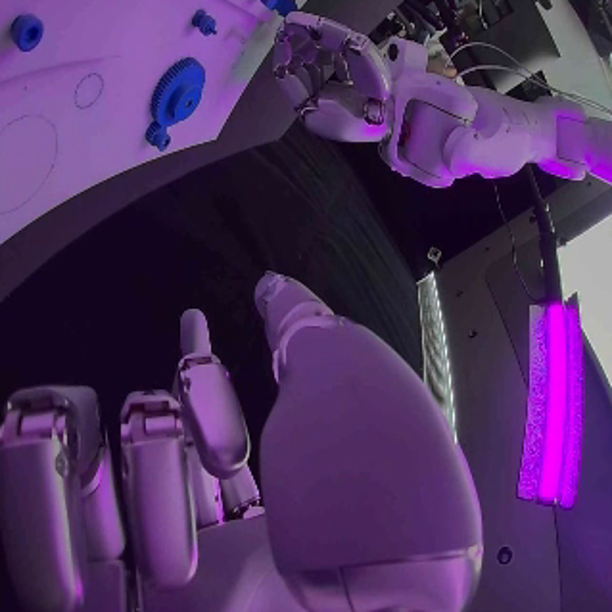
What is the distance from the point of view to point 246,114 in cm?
44.2

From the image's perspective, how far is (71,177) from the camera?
0.513ft

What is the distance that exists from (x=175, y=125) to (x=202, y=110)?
42mm

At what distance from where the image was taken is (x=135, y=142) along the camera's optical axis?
20.7 centimetres

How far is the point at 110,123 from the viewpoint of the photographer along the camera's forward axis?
16.1 cm

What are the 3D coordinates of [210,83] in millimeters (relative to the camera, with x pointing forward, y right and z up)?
(248, -98, 208)

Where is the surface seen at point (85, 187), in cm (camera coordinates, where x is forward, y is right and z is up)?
(17.9, -19.8, 10.1)

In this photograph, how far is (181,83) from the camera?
192mm

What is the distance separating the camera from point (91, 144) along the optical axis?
0.155 m

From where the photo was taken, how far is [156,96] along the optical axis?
184mm

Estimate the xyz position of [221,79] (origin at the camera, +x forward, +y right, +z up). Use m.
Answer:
(0.259, -0.089, 0.219)

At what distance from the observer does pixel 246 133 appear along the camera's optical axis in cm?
52.1

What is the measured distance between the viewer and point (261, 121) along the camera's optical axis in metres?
0.540
